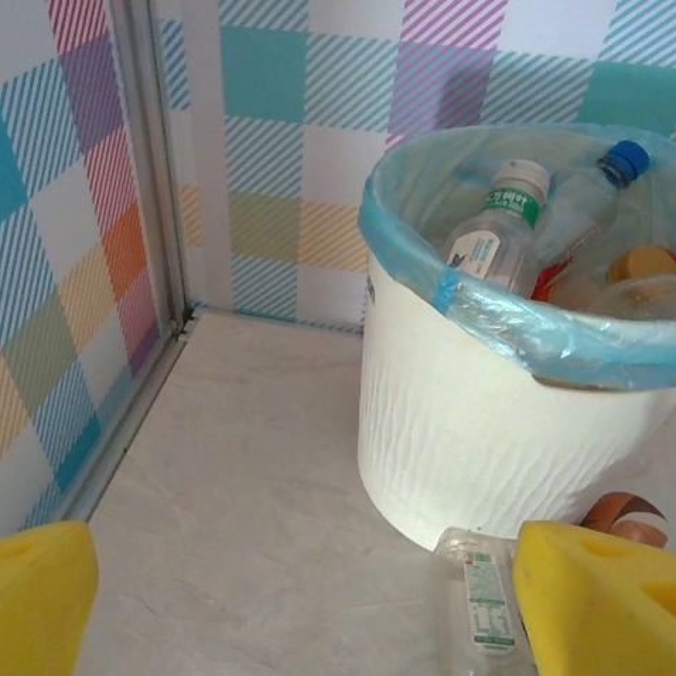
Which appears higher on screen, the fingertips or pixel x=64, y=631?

the fingertips

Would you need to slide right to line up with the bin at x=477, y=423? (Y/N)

Y

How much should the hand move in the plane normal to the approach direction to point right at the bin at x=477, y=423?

4.5 inches to the right, then 5.3 inches down

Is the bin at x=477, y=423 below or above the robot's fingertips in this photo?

above

